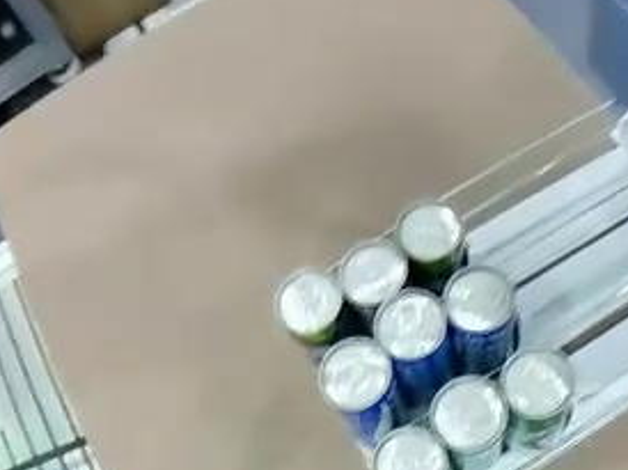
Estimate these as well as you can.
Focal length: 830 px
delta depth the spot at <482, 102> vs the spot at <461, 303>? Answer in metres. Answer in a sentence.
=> The spot at <482, 102> is farther by 0.236 m.
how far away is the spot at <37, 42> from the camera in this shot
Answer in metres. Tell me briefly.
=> Roughly 1.923 m from the viewpoint.
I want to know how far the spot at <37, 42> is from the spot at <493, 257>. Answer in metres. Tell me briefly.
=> Best guess: 1.542 m.
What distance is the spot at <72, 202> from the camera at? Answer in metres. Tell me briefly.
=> About 0.873 m from the camera.
